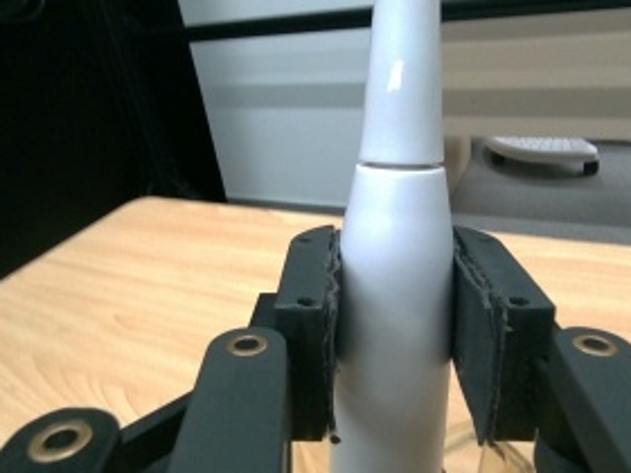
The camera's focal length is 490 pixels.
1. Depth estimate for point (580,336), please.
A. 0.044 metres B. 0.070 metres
B
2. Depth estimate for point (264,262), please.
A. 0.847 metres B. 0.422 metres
B
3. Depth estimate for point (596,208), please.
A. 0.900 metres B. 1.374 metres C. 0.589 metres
B
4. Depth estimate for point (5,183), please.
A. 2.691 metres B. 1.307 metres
B
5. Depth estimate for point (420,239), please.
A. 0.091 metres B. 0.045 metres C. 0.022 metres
A
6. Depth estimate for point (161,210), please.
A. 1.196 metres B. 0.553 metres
B
